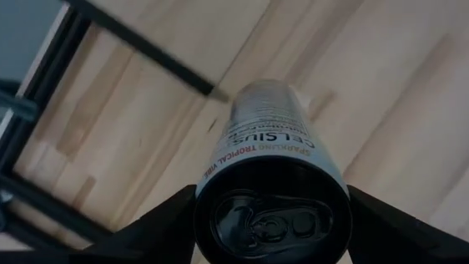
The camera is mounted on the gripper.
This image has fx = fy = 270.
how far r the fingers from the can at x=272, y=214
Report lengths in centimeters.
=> 2.2 cm
